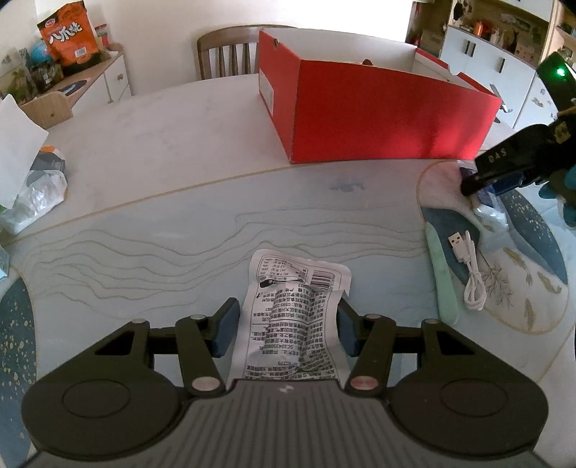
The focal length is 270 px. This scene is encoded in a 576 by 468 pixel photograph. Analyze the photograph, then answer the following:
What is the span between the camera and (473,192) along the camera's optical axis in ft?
0.756

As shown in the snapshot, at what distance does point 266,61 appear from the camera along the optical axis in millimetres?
292

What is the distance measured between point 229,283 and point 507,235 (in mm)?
290

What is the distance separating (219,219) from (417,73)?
0.427 meters

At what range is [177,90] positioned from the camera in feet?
1.279

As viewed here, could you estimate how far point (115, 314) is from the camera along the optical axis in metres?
0.157

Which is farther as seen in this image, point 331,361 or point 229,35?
point 229,35

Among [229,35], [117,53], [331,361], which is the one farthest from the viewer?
[229,35]

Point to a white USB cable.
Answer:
[471, 265]

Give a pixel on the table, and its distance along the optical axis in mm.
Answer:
[172, 151], 272 mm

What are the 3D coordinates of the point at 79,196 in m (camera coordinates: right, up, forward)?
(-0.223, 0.046, 0.226)

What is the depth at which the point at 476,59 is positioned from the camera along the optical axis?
1457mm

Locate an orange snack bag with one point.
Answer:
(68,36)

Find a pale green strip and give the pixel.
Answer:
(441, 273)

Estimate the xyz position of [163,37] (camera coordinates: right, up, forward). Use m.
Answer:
(-0.458, 0.765, 0.726)

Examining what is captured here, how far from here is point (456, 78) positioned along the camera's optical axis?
11.26 inches

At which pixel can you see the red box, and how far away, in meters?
[378, 119], 0.232 meters

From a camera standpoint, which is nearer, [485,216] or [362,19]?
[485,216]

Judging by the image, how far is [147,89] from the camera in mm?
870

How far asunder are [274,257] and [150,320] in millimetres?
95

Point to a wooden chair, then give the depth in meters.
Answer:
[219,46], 0.798 meters

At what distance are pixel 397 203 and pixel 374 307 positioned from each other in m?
0.112

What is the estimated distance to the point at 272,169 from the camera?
0.256 meters
